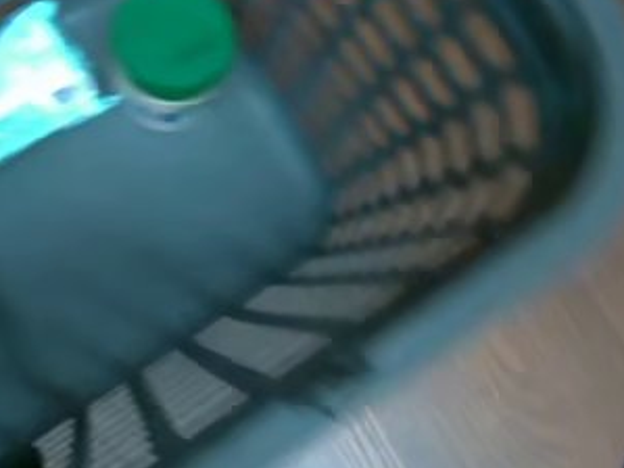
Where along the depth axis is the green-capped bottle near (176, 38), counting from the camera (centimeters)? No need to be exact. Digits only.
37
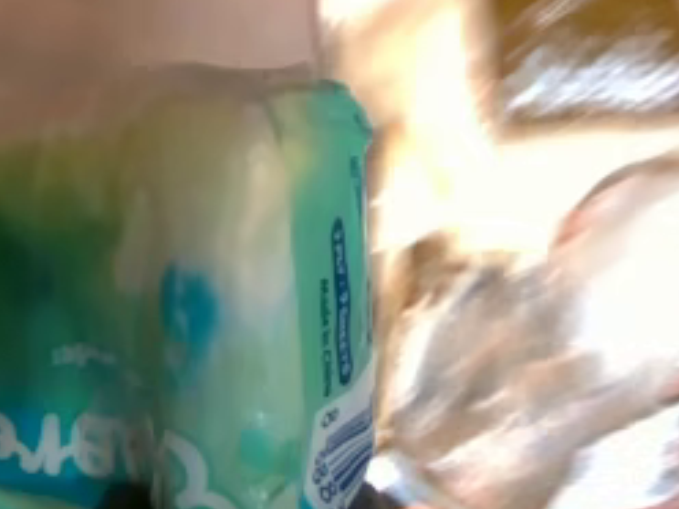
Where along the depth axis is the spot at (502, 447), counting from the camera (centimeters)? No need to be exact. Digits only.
34
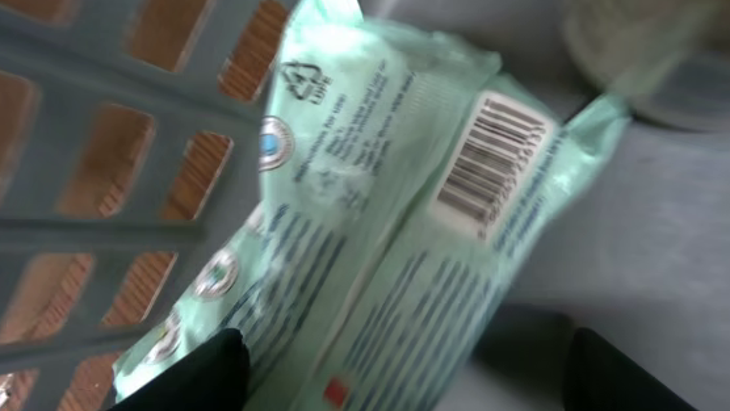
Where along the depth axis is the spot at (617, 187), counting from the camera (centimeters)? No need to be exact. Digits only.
9
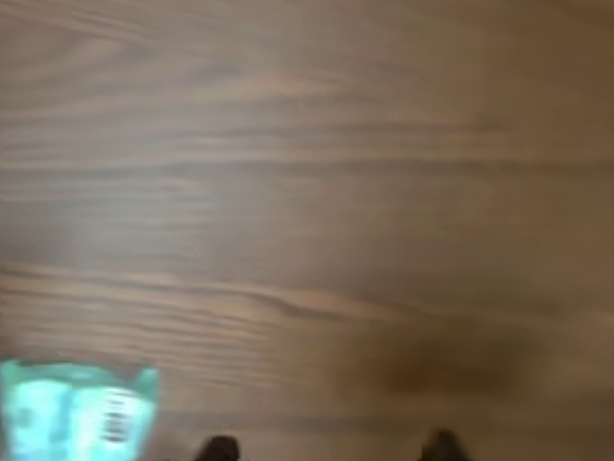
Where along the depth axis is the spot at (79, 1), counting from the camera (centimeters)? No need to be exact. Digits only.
36
